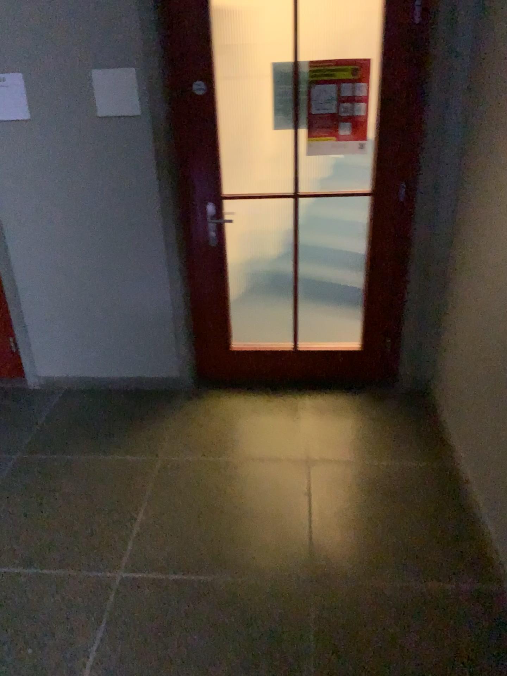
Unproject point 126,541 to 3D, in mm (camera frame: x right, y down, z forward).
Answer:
(-508, 852, 2277)

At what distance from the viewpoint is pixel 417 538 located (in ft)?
7.35

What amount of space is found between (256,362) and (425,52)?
179 centimetres

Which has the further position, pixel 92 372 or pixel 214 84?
pixel 92 372

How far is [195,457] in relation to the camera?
274cm

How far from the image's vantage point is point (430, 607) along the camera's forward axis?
1.96m

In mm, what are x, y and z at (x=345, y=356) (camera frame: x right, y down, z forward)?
(543, 150, 3271)

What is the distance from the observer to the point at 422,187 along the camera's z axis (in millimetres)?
2738

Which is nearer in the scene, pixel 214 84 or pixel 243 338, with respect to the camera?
pixel 214 84

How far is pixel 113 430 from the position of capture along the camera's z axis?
116 inches

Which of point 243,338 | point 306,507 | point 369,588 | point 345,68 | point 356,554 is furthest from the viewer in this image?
point 243,338

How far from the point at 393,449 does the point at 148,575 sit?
1292 mm

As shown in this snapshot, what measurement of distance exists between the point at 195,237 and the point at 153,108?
0.67m

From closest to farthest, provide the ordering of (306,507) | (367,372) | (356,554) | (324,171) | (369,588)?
(369,588), (356,554), (306,507), (324,171), (367,372)

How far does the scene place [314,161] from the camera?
278 cm

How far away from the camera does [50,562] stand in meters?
2.19

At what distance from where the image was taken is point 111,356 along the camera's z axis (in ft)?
10.8

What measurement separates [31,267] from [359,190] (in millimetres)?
1788

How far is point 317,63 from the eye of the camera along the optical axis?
258 centimetres

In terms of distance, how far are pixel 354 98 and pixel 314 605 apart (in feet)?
7.10

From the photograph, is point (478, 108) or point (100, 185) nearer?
point (478, 108)

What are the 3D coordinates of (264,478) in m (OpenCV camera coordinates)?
(0.05, 0.68, 2.58)

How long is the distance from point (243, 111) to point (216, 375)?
6.05 ft
